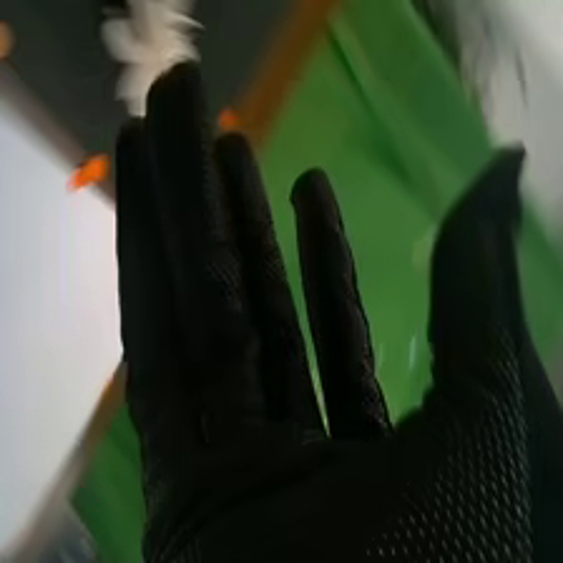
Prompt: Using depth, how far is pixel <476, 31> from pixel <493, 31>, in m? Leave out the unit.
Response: 0.136

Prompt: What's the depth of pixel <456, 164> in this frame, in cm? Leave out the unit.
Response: 134.6

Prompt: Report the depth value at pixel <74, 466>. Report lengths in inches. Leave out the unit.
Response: 16.3

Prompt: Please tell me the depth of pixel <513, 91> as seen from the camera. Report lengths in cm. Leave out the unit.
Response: 256.3

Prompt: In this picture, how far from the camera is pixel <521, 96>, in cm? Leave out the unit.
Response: 251.4

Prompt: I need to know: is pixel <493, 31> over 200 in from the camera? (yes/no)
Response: no

